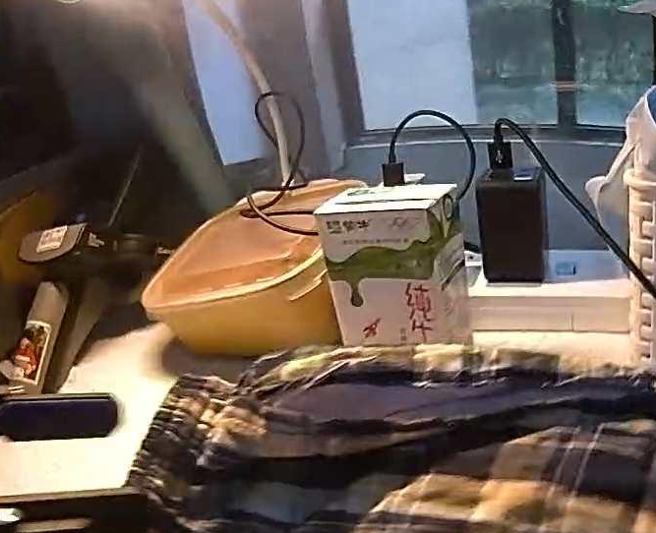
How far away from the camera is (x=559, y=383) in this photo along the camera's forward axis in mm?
177

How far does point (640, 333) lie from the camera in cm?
26.6

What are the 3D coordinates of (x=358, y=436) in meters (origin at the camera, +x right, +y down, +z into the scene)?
(0.010, 0.055, 0.193)

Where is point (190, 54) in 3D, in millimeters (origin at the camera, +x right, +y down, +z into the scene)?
(-114, -169, 448)

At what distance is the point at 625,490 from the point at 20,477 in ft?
1.173

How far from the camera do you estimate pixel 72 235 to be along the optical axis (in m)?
0.422

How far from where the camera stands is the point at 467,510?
0.157 m

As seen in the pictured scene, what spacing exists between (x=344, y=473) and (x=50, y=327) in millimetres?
318

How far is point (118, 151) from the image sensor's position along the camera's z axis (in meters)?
0.467

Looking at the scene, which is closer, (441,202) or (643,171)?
(643,171)

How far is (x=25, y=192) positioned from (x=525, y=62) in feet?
5.554

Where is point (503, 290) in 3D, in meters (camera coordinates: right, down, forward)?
(0.106, 0.014, 0.360)

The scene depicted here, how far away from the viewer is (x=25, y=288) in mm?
488

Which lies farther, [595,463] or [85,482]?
[85,482]

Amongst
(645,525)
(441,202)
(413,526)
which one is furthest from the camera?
(441,202)

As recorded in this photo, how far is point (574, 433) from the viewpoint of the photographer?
16.6 centimetres

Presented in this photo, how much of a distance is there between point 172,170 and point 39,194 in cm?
14.5

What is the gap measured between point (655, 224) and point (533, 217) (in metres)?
0.105

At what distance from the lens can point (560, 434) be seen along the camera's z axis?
0.167 meters

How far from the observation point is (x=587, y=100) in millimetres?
1761

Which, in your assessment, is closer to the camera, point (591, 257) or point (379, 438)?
point (379, 438)

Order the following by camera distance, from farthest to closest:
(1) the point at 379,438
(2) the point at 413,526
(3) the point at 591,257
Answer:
(3) the point at 591,257 → (1) the point at 379,438 → (2) the point at 413,526

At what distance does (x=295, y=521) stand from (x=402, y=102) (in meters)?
2.036
